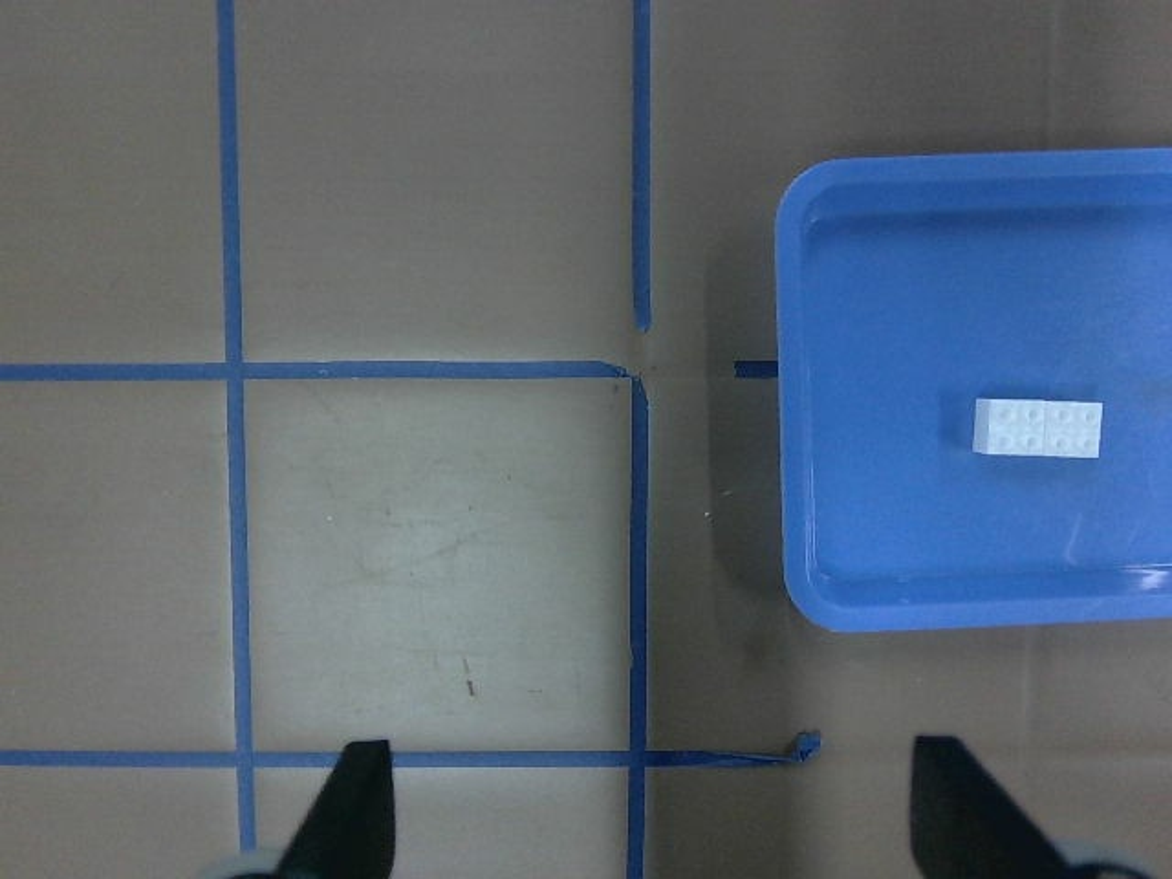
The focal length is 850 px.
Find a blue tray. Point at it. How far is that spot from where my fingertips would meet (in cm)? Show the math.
Where the fingertips would meet: at (656, 747), depth ≈ 16.0 cm
Blue tray: at (945, 282), depth ≈ 50.2 cm
Forward = object depth - fingertip depth = 50.2 - 16.0 = 34.2 cm
Right of the fingertips ≈ 19.7 cm
Down from the fingertips ≈ -15.2 cm
Total distance = √(forward² + right² + down²) = √(34.2² + 19.7² + (-15.2)²) = 42.3 cm
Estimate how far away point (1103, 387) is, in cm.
50.7
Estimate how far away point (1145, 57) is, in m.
0.49
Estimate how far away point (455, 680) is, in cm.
52.1
